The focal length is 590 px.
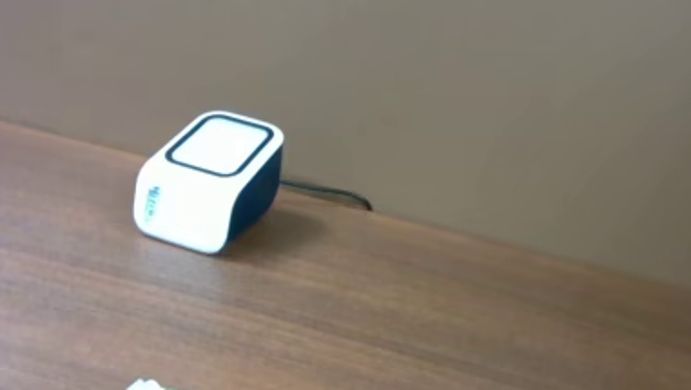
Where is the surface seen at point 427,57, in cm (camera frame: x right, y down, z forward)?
(8.2, -13.5, 58.1)

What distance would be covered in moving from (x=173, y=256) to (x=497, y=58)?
34.6cm

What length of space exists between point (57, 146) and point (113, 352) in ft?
1.243

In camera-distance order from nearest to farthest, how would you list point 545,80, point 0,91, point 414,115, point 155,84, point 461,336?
point 461,336 → point 545,80 → point 414,115 → point 155,84 → point 0,91

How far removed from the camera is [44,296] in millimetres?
442

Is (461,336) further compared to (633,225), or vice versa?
(633,225)

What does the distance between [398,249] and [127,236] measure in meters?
0.241

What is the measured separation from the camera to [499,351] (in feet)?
1.451

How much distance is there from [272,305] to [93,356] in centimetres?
12.8

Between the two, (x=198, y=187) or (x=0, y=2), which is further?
(x=0, y=2)

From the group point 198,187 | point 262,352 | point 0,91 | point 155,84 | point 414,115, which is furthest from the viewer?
point 0,91

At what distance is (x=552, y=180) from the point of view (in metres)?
0.588

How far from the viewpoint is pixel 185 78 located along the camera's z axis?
2.181 feet

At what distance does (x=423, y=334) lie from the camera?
17.77 inches

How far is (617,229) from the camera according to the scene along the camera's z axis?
1.921 feet

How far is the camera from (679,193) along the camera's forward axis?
0.554m

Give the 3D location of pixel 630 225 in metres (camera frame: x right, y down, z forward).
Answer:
(0.298, 0.032, 0.580)

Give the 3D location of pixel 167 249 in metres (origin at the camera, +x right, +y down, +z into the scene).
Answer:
(-0.147, 0.047, 0.522)

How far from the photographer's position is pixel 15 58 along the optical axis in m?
0.714

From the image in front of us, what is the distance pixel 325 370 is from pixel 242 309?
90 mm

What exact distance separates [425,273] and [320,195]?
0.177 m

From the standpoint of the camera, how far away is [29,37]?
0.699 metres

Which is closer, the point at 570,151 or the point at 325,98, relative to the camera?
the point at 570,151
